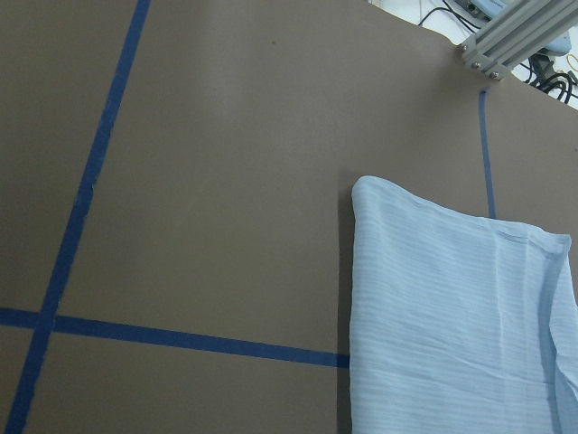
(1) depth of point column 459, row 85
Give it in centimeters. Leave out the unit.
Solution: 51.4
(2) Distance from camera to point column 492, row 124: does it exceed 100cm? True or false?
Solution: false
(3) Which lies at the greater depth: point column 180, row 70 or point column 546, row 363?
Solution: point column 546, row 363
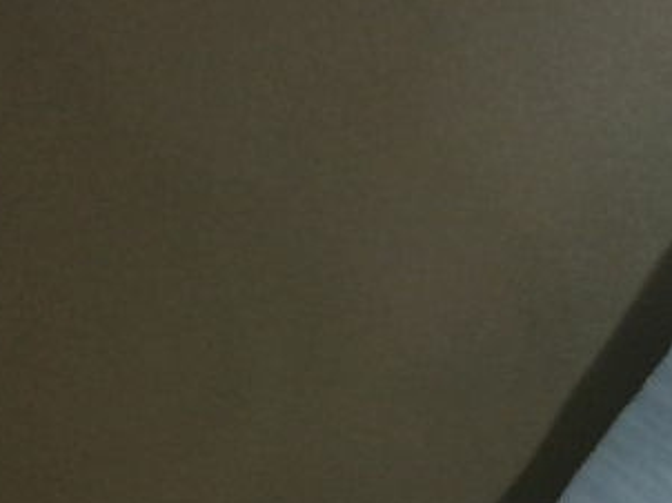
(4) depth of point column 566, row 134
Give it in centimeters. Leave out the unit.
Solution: 16.8
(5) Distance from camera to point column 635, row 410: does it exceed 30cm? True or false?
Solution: false
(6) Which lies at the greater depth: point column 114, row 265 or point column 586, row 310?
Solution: point column 586, row 310
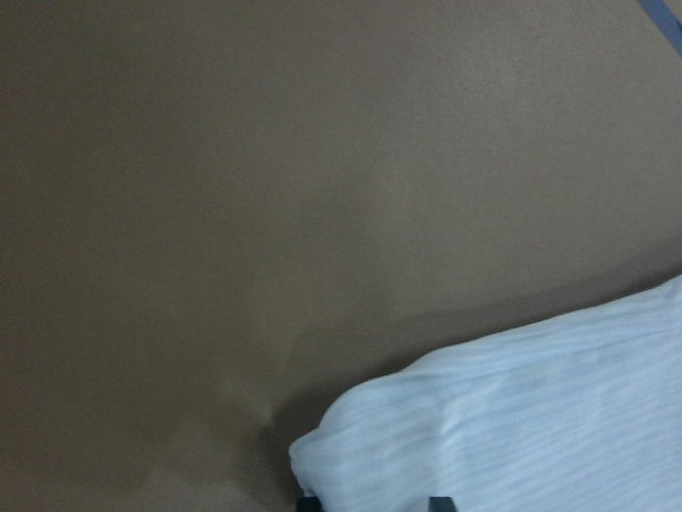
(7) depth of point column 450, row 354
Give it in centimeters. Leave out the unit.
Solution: 17.0
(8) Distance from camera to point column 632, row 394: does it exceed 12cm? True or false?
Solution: true
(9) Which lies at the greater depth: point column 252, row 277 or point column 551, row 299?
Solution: point column 551, row 299
